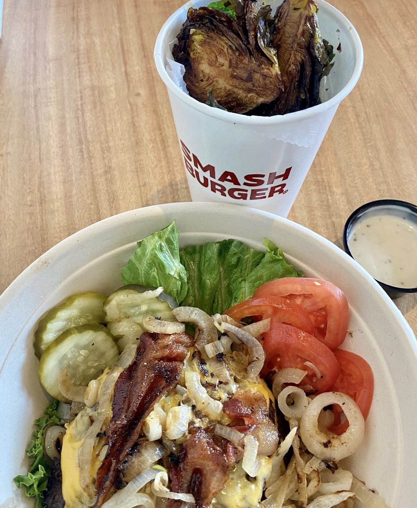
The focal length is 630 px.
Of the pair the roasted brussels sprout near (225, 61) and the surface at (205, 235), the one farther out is the surface at (205, 235).
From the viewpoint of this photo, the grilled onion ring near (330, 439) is 12.3 inches away.
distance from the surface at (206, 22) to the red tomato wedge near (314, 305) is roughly 6.0 inches
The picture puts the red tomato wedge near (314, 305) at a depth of 13.0 inches.
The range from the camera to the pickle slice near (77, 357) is 13.1 inches.
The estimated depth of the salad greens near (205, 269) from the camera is 14.3 inches.
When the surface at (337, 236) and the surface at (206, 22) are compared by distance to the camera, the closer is the surface at (206, 22).
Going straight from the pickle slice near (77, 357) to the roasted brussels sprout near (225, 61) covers 6.7 inches.
